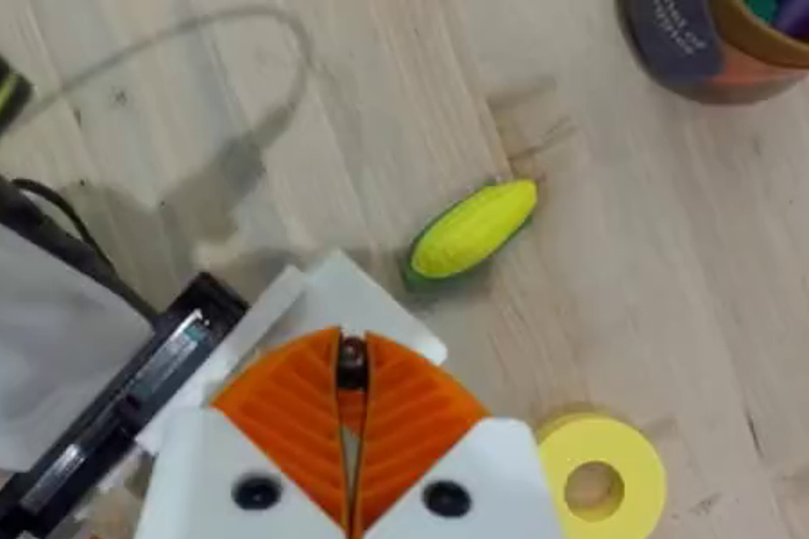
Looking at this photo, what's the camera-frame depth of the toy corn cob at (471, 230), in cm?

I'd estimate 35.5 cm.

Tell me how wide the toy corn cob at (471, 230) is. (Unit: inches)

Probably around 1.4 in.

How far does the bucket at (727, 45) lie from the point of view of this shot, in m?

I'd say 0.315 m.

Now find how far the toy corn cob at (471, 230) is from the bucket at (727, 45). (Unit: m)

About 0.148 m, straight-line.

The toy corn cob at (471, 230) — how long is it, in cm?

Roughly 8.8 cm.

